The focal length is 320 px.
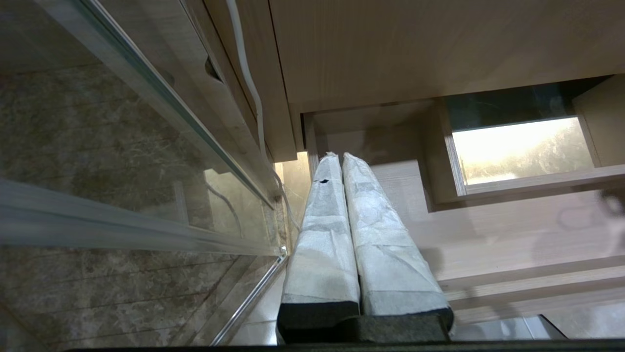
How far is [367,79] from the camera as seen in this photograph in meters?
0.423

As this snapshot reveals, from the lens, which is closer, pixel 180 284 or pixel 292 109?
pixel 292 109

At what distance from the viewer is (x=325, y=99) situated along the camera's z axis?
0.472 metres

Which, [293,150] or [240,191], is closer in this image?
[240,191]

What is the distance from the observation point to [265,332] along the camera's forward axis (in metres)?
0.771

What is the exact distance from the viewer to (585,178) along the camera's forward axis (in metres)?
0.551

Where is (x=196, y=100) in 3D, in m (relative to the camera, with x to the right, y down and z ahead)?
(-0.103, -0.076, 0.302)

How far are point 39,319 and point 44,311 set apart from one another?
1.9 centimetres

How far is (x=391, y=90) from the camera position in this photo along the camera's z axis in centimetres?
46.5

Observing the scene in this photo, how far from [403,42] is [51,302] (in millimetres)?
931

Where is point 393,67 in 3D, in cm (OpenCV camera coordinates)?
(11.3, -14.4, 40.2)

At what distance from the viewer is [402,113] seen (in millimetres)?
604

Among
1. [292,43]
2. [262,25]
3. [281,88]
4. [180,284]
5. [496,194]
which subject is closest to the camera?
[262,25]

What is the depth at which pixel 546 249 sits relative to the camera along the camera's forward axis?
2.021 ft

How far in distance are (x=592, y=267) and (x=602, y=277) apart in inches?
1.95

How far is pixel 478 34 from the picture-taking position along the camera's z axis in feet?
1.165

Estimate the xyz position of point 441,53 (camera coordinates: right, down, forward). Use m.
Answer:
(0.167, -0.155, 0.384)

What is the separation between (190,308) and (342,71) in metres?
0.656

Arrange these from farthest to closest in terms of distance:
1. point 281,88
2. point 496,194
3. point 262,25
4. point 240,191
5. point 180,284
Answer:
point 180,284 → point 496,194 → point 240,191 → point 281,88 → point 262,25

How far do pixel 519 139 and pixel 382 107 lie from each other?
0.347 meters

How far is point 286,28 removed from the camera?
0.306 m

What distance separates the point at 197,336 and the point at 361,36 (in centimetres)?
72.5
